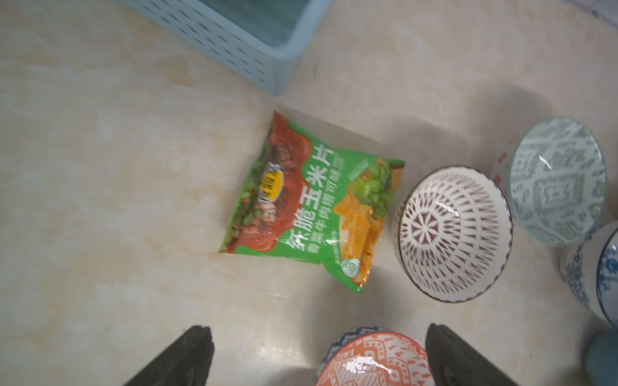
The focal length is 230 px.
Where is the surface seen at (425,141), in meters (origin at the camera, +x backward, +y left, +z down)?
(-0.265, -0.134, -0.055)

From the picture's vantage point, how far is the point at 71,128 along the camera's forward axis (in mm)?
207

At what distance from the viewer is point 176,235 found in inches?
8.62

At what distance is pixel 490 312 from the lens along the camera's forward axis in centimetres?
27.1

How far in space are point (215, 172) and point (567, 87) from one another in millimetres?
443

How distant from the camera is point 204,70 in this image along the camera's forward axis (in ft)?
0.74

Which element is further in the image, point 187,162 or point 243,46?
point 187,162

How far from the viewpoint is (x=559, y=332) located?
28.7cm

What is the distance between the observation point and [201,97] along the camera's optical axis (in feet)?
0.74

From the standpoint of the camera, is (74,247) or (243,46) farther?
(74,247)

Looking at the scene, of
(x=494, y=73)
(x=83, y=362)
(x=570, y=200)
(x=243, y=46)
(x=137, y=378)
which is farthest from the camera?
(x=494, y=73)

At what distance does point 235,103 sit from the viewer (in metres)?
0.23

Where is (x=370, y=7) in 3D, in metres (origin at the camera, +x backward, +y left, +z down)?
(-0.257, -0.068, -0.189)

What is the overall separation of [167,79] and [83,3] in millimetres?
89

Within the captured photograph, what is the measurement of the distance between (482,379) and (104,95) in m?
0.31

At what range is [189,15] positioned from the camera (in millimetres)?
162

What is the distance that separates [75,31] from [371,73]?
28.1 cm

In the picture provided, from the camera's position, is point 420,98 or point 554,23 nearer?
point 420,98

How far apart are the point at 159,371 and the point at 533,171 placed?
0.37m

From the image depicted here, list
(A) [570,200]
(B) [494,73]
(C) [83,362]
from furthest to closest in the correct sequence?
1. (B) [494,73]
2. (A) [570,200]
3. (C) [83,362]

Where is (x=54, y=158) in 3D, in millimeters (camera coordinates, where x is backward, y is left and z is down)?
(-204, 224, -29)

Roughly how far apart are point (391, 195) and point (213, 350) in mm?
194

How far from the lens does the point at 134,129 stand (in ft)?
0.70
